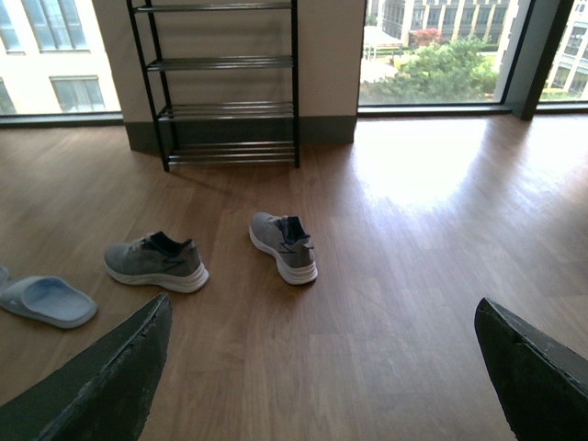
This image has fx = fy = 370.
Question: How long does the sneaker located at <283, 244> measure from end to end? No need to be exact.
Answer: about 0.20 metres

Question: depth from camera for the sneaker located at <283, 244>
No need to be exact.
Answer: about 0.80 metres

